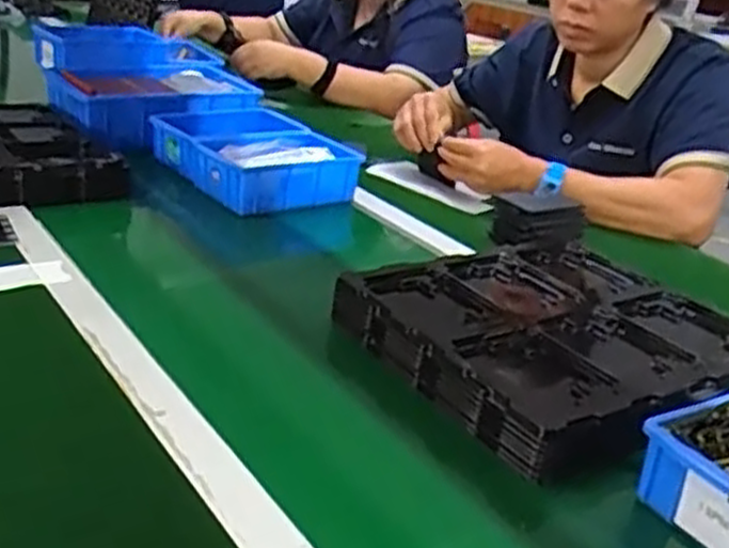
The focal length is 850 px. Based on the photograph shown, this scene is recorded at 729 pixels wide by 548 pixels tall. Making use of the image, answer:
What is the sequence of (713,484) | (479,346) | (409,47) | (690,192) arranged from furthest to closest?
(409,47) → (690,192) → (479,346) → (713,484)

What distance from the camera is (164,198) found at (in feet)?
3.461

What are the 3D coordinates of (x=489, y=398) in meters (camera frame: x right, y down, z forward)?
(0.095, 0.096, 0.662)

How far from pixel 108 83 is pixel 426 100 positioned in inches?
18.00

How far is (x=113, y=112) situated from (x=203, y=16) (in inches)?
22.52

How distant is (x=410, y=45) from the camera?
162.8cm

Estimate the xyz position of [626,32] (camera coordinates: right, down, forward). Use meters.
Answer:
(0.387, -0.359, 1.292)

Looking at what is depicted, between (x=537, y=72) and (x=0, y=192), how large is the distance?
899 millimetres

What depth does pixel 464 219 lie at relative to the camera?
3.700 ft

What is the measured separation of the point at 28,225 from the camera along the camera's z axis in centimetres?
91.9

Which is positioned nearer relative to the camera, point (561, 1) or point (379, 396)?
point (379, 396)

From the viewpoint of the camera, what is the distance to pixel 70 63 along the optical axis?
1225 mm

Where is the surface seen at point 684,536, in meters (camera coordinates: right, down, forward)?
(0.217, 0.178, 0.595)

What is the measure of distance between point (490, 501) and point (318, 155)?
0.566 meters

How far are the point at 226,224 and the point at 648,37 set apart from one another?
0.721 metres

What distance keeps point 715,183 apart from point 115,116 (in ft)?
2.626

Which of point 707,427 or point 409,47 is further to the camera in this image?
point 409,47

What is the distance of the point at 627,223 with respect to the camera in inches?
46.01

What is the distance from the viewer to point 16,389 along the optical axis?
0.649 meters

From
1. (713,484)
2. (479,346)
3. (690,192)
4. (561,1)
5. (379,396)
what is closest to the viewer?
(713,484)

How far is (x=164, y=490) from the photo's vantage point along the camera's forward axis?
54.8cm

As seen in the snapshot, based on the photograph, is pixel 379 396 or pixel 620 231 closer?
pixel 379 396

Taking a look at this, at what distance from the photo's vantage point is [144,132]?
1141mm
